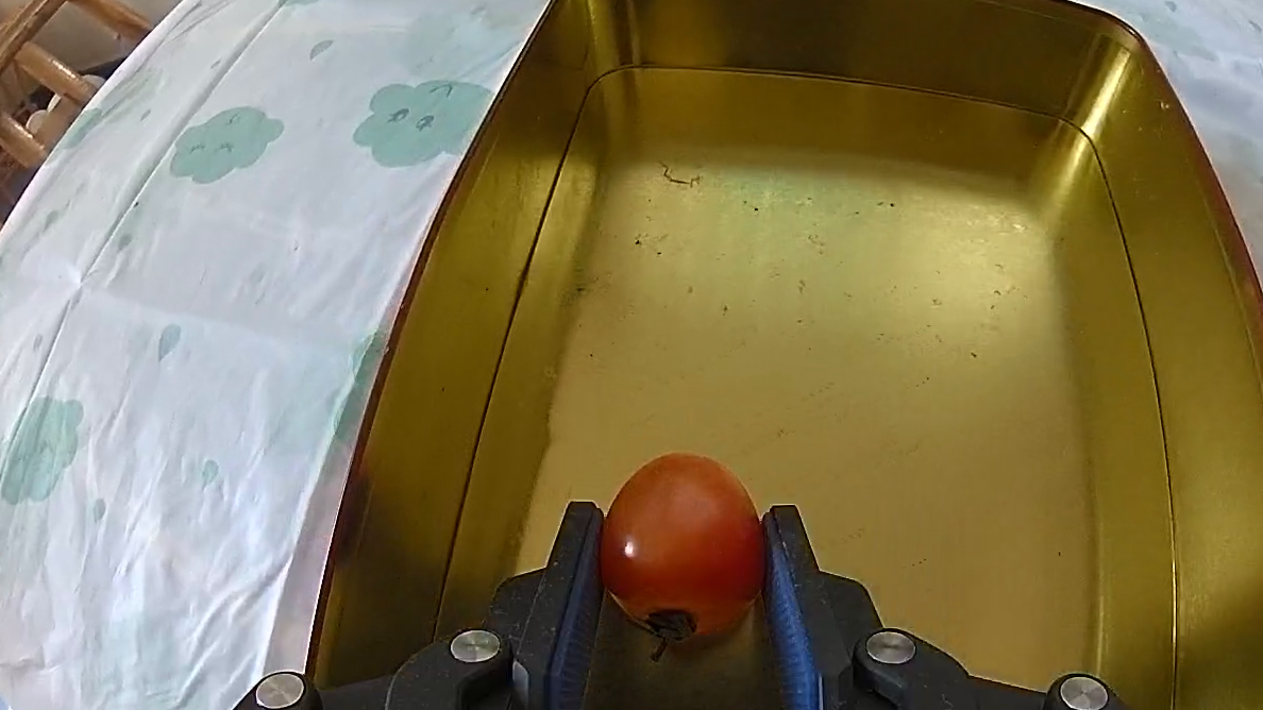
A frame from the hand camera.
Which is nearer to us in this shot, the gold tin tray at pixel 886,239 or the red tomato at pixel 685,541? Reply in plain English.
Of the gold tin tray at pixel 886,239 and the red tomato at pixel 685,541, the one in front from the camera's view is the red tomato.

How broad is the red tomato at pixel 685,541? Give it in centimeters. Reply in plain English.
The real-world width of the red tomato at pixel 685,541 is close to 3.1 cm.

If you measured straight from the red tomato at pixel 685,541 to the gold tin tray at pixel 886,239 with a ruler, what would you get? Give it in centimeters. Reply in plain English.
Measured point to point, the red tomato at pixel 685,541 and the gold tin tray at pixel 886,239 are 10.7 cm apart.

